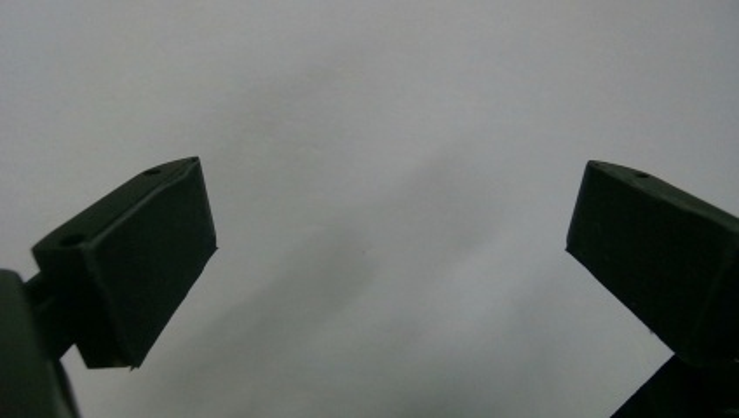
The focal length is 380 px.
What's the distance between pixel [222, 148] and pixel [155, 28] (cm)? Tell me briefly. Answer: approx 7.4 centimeters
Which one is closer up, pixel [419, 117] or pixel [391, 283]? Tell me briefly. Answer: It looks like pixel [391, 283] is nearer.
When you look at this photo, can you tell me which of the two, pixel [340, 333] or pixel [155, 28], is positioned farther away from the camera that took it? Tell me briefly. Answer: Looks like pixel [155, 28].
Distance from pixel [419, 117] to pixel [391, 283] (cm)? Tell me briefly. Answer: It's about 7.7 centimeters.
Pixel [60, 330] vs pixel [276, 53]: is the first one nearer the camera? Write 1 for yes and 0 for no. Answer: 1
